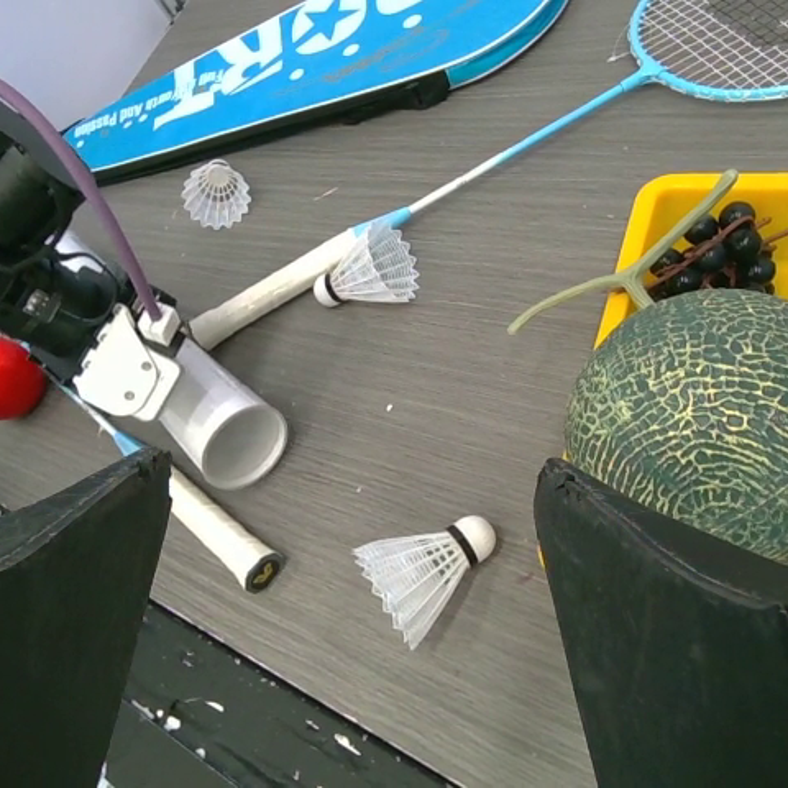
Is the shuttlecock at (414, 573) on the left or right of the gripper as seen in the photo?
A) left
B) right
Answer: B
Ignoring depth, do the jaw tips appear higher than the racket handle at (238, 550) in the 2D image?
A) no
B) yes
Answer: B
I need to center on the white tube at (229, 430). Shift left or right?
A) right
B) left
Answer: B
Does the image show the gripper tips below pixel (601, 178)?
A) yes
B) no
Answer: A
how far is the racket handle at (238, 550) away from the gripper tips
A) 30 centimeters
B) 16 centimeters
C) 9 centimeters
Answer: A
